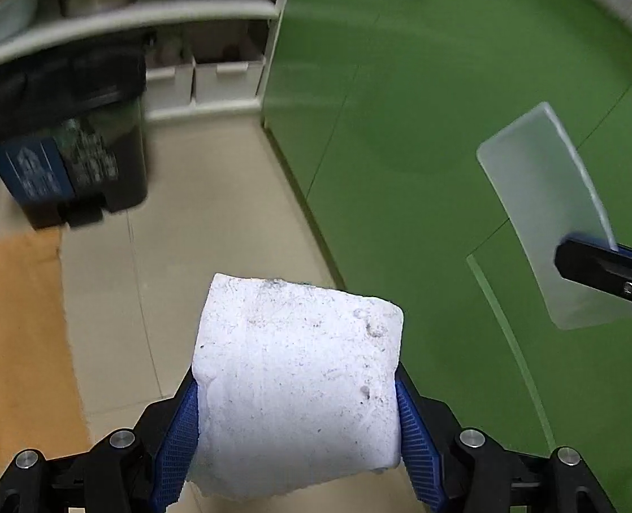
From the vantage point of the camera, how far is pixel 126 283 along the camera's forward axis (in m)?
0.723

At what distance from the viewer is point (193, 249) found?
0.816 m

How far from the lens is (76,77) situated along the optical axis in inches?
21.02

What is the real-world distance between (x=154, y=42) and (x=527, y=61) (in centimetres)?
105.1

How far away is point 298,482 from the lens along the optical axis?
8.5cm

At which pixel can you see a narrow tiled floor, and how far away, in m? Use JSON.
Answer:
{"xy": [181, 218], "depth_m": 0.853}

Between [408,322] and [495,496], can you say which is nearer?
[495,496]

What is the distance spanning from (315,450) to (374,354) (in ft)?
0.109

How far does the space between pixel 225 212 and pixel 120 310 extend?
374 mm

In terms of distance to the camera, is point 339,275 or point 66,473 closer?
point 66,473

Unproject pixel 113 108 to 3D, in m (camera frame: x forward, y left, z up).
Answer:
(0.549, 0.386, 0.299)

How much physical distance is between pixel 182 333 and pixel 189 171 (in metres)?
0.487

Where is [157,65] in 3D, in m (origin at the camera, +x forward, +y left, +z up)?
(0.861, 0.468, 0.594)

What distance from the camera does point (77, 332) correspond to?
62.8cm

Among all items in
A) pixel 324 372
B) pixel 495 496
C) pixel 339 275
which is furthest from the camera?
pixel 339 275

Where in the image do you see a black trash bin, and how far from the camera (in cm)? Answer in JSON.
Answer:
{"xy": [63, 139], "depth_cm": 53.6}

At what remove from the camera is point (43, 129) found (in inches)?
19.05

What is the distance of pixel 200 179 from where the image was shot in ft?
3.073

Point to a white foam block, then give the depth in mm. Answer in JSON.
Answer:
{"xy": [297, 388], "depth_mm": 93}

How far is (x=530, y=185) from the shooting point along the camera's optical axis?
13.4 centimetres
